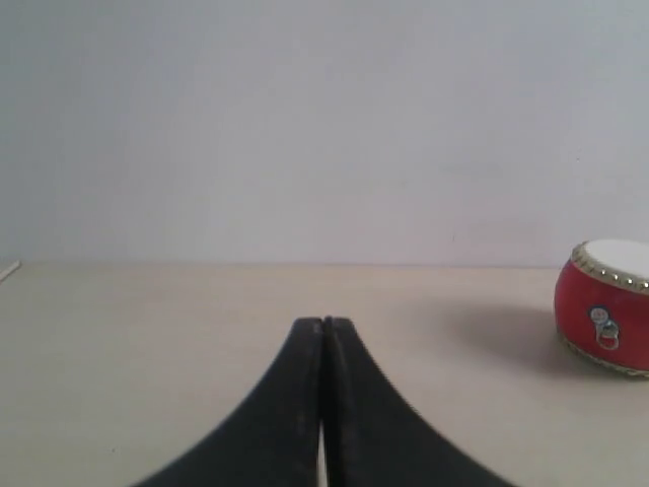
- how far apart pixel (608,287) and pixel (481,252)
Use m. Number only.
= 0.250
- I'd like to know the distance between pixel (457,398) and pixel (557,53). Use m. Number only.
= 0.435
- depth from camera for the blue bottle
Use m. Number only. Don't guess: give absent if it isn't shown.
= absent
